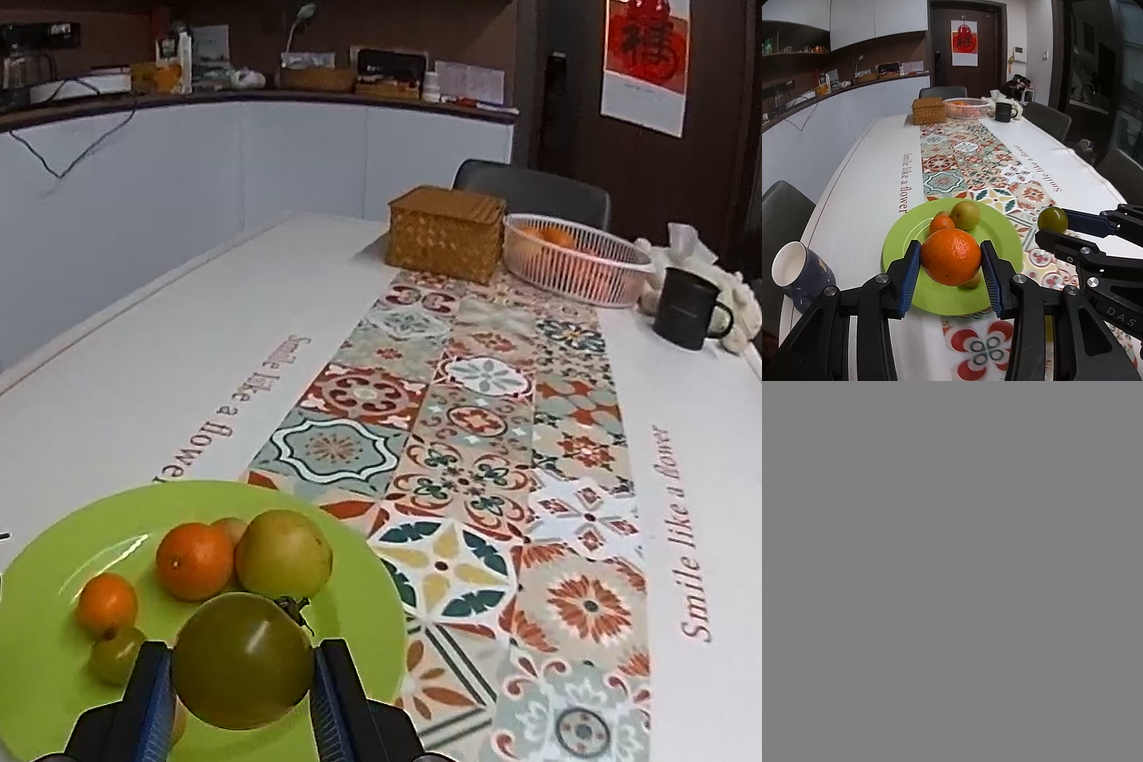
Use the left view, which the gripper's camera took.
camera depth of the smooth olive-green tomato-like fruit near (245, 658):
9 cm.
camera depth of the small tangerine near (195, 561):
27 cm.
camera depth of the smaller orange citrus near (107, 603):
25 cm.
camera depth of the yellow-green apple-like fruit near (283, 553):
28 cm.
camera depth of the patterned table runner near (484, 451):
46 cm.
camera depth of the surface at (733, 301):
83 cm.
